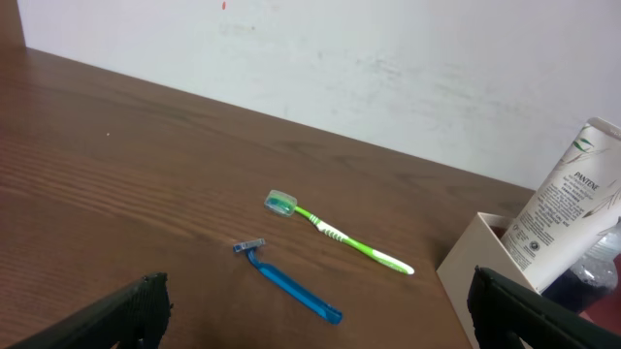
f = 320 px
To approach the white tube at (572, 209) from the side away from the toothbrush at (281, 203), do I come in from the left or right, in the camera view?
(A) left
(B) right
(B)
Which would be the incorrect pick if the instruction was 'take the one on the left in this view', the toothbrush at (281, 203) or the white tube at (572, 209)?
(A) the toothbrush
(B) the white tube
(B)
